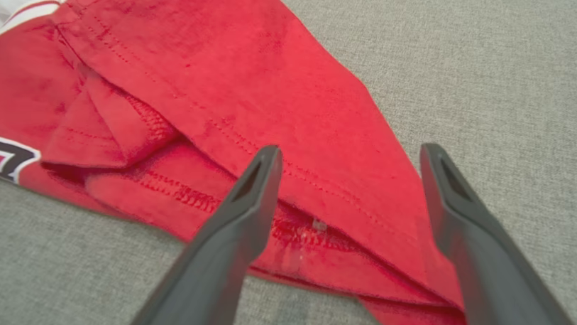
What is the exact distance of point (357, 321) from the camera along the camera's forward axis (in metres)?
0.119

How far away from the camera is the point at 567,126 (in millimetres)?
147

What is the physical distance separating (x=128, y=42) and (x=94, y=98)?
0.092ft

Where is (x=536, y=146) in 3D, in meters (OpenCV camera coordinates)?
(0.112, -0.006, 0.143)

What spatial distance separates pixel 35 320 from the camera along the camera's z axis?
14.1 centimetres

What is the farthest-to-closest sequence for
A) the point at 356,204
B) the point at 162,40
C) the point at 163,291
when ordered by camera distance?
the point at 162,40 > the point at 356,204 > the point at 163,291

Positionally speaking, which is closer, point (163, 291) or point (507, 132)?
point (163, 291)

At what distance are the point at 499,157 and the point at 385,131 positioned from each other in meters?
0.052

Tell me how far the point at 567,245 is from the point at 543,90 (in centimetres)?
8.6

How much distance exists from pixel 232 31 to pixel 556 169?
15.9 centimetres

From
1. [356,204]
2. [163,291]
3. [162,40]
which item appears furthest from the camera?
[162,40]

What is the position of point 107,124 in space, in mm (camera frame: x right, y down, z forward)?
(-69, -15, 142)

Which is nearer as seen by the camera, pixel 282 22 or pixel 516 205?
pixel 516 205

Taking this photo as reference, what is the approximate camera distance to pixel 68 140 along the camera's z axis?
0.147 metres

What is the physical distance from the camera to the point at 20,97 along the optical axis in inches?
7.60

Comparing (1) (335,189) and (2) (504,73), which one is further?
(2) (504,73)

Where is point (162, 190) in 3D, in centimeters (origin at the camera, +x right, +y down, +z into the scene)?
(-4.6, 1.0, 13.8)

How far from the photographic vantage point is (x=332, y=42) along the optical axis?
206mm

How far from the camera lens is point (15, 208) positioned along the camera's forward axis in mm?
170

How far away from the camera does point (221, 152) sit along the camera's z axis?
5.37 inches

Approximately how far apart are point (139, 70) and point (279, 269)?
100mm

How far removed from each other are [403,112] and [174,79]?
106mm

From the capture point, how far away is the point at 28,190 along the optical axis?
0.175 metres
